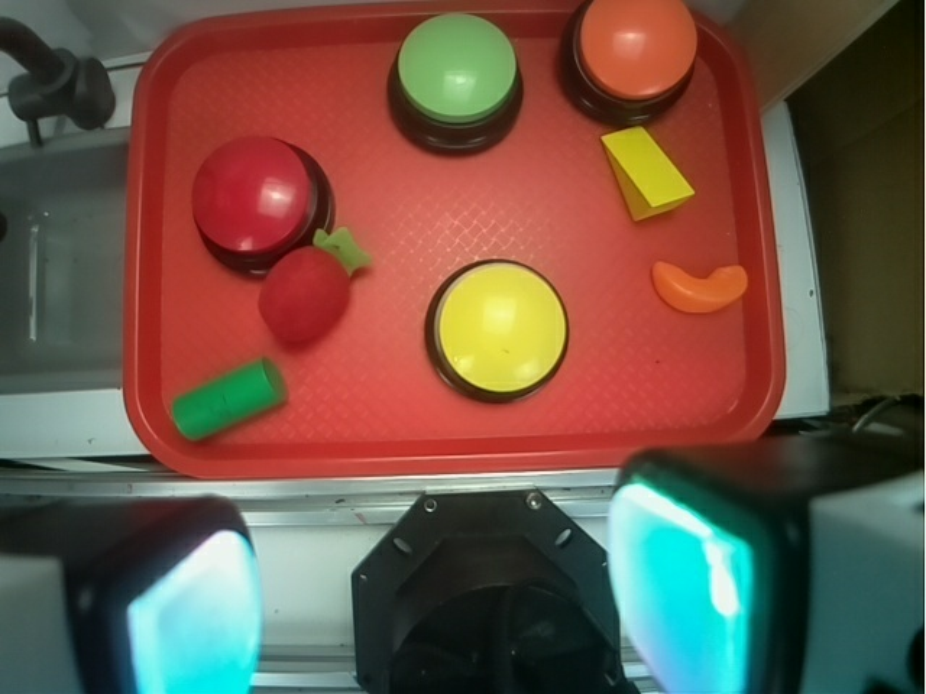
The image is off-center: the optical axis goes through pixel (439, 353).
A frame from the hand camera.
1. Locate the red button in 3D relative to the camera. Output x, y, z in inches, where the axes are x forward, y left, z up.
[10.4, 4.1, 3.4]
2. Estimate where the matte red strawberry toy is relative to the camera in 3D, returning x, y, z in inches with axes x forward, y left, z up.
[10.1, 2.9, 1.3]
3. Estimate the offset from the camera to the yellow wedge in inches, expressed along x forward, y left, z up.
[11.2, -4.9, 4.4]
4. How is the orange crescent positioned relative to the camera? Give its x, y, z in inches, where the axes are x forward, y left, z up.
[11.2, -6.2, 1.6]
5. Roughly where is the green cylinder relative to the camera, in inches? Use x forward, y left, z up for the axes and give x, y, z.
[10.3, 4.6, -1.0]
